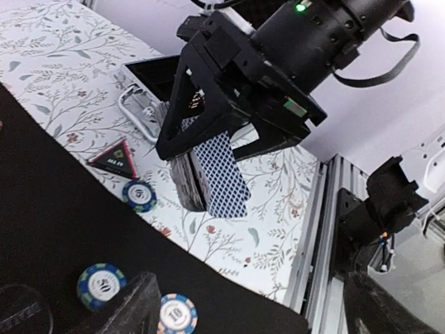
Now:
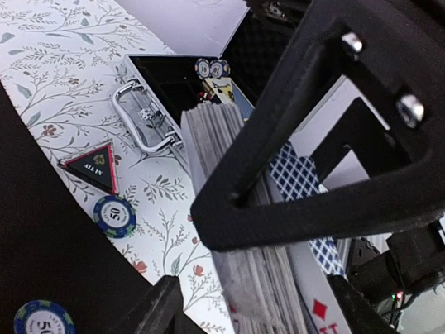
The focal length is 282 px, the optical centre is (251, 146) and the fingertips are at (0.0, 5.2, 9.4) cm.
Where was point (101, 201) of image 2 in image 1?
[126, 185]
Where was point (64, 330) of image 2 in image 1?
[118, 283]
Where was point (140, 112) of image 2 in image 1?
[143, 111]
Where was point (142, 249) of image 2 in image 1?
[165, 218]
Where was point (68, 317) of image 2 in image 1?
[120, 272]
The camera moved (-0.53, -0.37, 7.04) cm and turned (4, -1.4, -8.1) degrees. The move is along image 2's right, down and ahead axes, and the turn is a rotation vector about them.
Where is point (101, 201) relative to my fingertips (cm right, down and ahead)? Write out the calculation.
Match in image 1: (126, 185)
Lens distortion: too large to triangulate
Depth ≈ 22.4 cm
Right of the camera ≈ -13.4 cm
Down from the camera ≈ 4.9 cm
Offset = (right, down, depth) - fingertips = (-13.4, 4.9, 22.4) - (0.0, 5.2, 9.4) = (-13.4, -0.3, 13.0) cm
Would the fingertips close on that exact spot? no
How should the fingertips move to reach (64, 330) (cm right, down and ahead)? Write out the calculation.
Match in image 1: (118, 283)
Lens distortion: too large to triangulate
Depth ≈ 12.3 cm
Right of the camera ≈ -11.7 cm
Down from the camera ≈ 11.5 cm
Offset = (right, down, depth) - fingertips = (-11.7, 11.5, 12.3) - (0.0, 5.2, 9.4) = (-11.7, 6.3, 2.9) cm
Would the fingertips close on that exact spot? no
